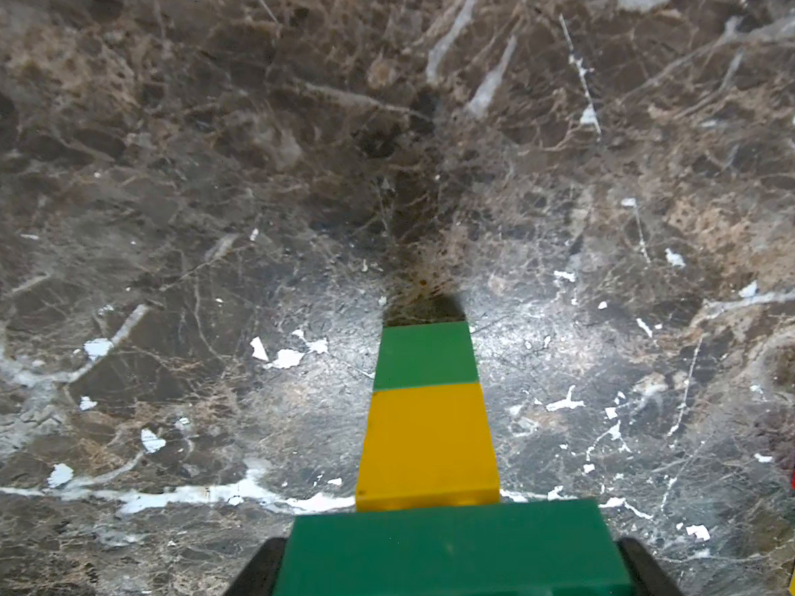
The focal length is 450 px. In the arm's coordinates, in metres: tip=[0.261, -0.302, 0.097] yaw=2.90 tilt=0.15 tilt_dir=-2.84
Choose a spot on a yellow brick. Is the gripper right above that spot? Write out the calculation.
Yellow brick: pixel (428, 464)
Spot straight below the gripper: (447, 564)
Error right in the picture ~ -0.003 m
Error up in the picture ~ 0.011 m
Picture right, in the arm's axes = (cos(yaw), sin(yaw)) = (cos(2.90), sin(2.90)) = (-0.971, 0.239)
Picture up, in the arm's axes = (-sin(yaw), cos(yaw)) = (-0.239, -0.971)
Move = error right * picture right + error up * picture up = -0.003 * (-0.971, 0.239) + 0.011 * (-0.239, -0.971) = (0.000, -0.011) m
Goal = tip + move = (0.261, -0.302) + (0.000, -0.011) = (0.261, -0.313) m
Length of the move = sqrt(0.000**2 + (-0.011)**2) = 0.011 m
Lined up (within 0.02 m)? 0.011 < 0.02, so yes
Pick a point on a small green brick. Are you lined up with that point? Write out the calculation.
Small green brick: pixel (428, 354)
Spot straight below the gripper: (447, 564)
Error right in the picture ~ 0.002 m
Error up in the picture ~ 0.014 m
Picture right, in the arm's axes = (cos(yaw), sin(yaw)) = (cos(2.90), sin(2.90)) = (-0.971, 0.239)
Picture up, in the arm's axes = (-sin(yaw), cos(yaw)) = (-0.239, -0.971)
Move = error right * picture right + error up * picture up = 0.002 * (-0.971, 0.239) + 0.014 * (-0.239, -0.971) = (-0.005, -0.013) m
Goal = tip + move = (0.261, -0.302) + (-0.005, -0.013) = (0.256, -0.315) m
Length of the move = sqrt((-0.005)**2 + (-0.013)**2) = 0.014 m
Lined up (within 0.02 m)? 0.014 < 0.02, so yes
